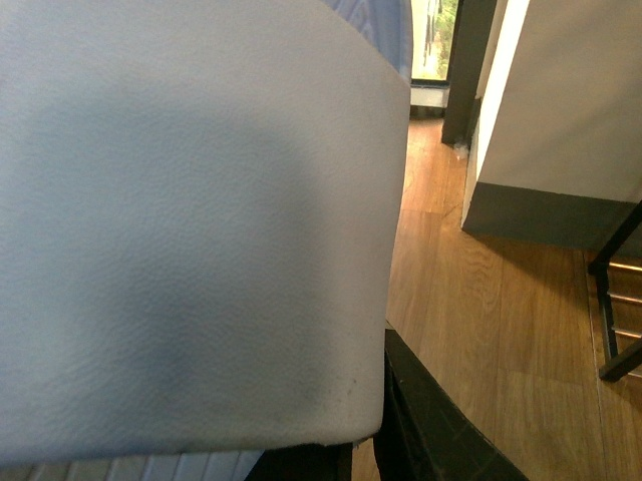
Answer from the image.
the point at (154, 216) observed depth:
5.7 cm
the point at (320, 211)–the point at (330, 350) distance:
2.3 cm
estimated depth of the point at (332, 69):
6.8 cm
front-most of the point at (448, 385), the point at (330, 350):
the point at (330, 350)
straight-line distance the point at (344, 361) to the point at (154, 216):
3.8 cm
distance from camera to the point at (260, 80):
6.1 cm
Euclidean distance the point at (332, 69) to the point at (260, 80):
1.4 cm
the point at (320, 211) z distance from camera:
6.5 cm
